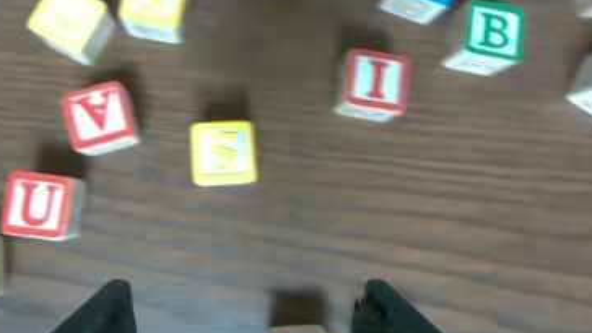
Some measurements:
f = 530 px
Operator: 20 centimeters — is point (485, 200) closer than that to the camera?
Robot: nope
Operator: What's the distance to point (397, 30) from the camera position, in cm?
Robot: approximately 30.7 centimeters
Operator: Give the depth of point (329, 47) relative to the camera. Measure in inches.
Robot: approximately 11.8 inches
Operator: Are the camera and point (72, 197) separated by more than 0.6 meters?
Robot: nope
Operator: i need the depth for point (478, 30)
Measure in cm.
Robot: approximately 28.1 centimeters
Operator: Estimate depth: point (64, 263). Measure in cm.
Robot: approximately 27.2 centimeters
